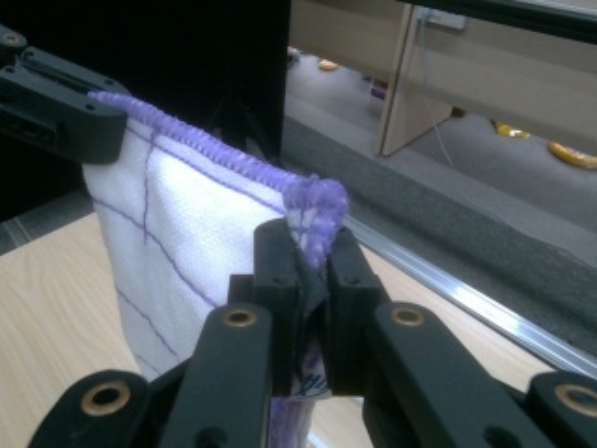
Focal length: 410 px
Comparing pixel (560, 245) and pixel (536, 155), the more distant object is pixel (536, 155).
From the viewpoint of this photo, pixel (402, 316) is 7 centimeters away.
Seen from the camera, pixel (532, 40) lies at a depth of 128 centimeters.
From the viewpoint of this photo, pixel (168, 27) is 123 centimeters away.
